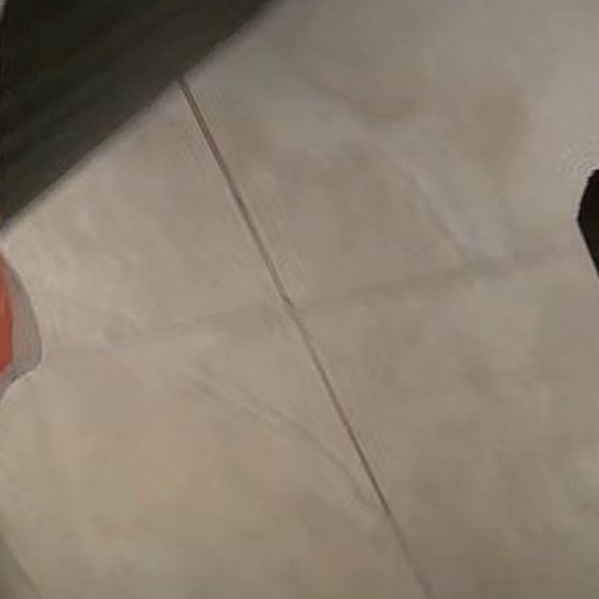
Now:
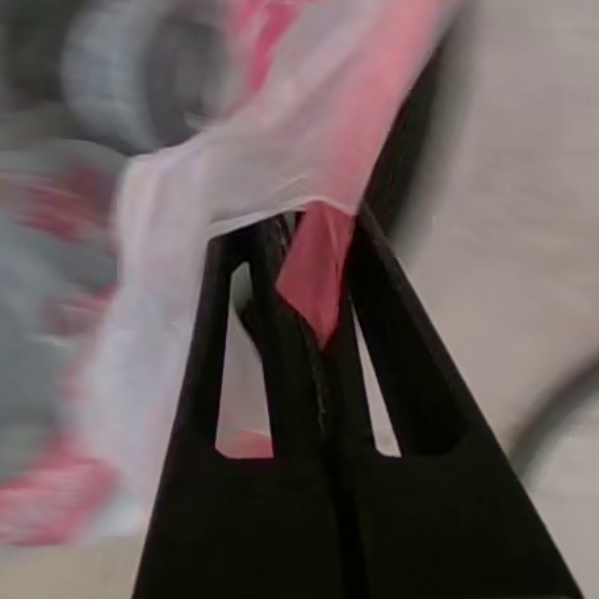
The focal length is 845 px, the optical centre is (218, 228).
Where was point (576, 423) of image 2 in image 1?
out of view
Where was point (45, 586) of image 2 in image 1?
[170, 455]
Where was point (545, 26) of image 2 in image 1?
out of view
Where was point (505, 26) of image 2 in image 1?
out of view
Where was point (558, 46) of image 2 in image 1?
out of view
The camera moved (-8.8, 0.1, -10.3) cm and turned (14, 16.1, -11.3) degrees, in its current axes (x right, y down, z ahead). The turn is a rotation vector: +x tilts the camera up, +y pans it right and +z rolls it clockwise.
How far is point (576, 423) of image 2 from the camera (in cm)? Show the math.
In image 1: out of view, so can't triangulate
Depth: about 44.2 cm
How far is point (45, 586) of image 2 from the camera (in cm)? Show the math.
In image 1: (170, 455)
Lens distortion: small
Corrected for the turn = (170, 455) rotated by (-14, -16.1, 11.3) degrees = (-174, 680)
Disparity in x = -174 - 45 = -219 px
Pixels from centre = -174 - 218 = -392 px
Depth = (focal length * move right - pixels from centre * move ahead) / disparity = (845 * (-8.8) - (-392) * (-10.3)) / (-219) = (-7436 - 4037.6) / (-219) = -11473.6 / (-219) = 52.4 cm
